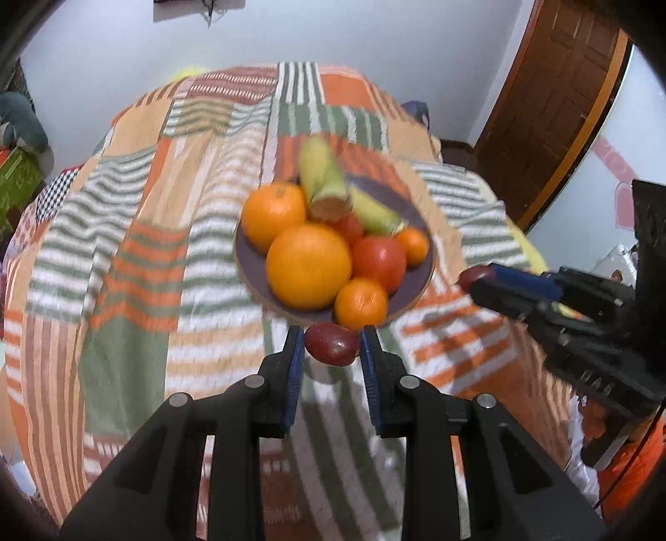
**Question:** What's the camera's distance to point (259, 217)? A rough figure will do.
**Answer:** 20cm.

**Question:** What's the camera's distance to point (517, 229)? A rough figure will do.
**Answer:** 35cm.

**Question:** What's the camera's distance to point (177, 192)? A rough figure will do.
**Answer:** 26cm.

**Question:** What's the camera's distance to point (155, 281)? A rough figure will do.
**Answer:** 20cm.

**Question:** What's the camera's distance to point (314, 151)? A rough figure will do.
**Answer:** 22cm.

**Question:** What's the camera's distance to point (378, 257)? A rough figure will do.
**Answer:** 19cm.

